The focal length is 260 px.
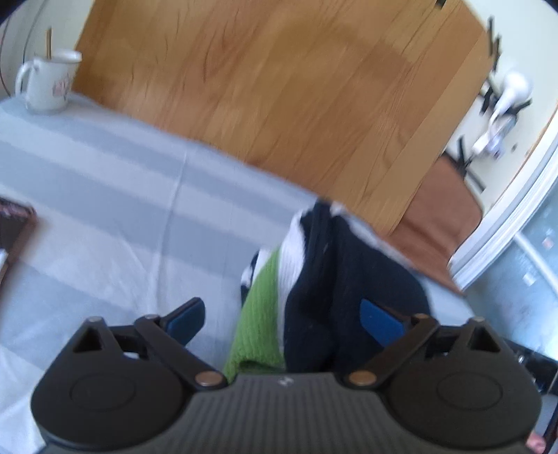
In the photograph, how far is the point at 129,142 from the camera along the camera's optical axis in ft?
0.930

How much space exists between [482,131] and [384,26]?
33.8 cm

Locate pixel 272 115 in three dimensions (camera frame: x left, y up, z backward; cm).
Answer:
(2.0, 20.8, -40.1)

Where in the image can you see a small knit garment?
(314, 290)

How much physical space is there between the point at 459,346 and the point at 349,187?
46.0 cm

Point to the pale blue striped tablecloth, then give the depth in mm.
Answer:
[104,209], 186 mm

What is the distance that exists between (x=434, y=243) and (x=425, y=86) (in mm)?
393

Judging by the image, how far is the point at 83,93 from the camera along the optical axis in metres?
0.302

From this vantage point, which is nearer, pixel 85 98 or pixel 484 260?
pixel 85 98

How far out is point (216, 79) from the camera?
0.351m

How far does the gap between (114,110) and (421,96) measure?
0.558m

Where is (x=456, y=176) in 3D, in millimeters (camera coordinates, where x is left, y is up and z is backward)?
(-403, 149, -502)

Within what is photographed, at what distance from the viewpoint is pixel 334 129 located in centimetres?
42.7

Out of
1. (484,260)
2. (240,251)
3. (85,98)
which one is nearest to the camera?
(240,251)

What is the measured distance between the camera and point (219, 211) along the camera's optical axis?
0.280m

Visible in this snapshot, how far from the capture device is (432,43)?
1.036 feet

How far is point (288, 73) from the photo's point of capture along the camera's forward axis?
35.8cm

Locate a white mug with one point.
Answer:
[47,81]

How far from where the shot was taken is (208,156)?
0.377 metres

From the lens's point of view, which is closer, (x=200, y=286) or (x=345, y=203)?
(x=200, y=286)
